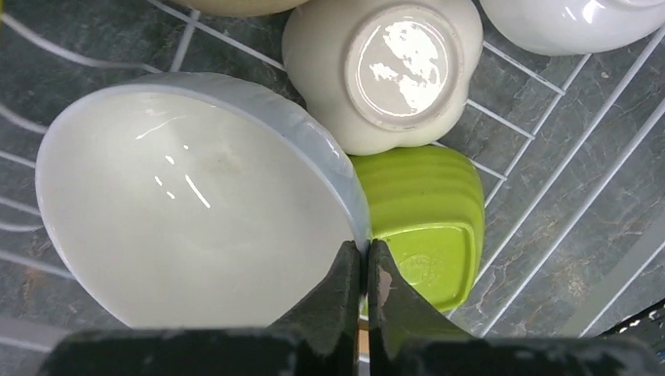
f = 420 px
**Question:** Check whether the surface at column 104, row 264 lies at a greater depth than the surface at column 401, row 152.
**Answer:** no

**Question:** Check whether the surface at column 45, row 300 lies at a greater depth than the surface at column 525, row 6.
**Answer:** yes

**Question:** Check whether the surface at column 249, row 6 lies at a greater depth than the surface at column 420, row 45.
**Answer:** no

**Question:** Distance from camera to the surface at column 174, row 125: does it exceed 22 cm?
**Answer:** no

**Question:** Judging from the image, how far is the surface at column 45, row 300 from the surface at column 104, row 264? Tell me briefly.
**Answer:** roughly 15.8 cm

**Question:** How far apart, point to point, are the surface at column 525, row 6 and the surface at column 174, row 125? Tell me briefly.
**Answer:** 15.3 cm or so.

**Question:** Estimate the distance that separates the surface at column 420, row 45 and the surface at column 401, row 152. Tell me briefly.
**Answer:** Just about 6.5 cm.

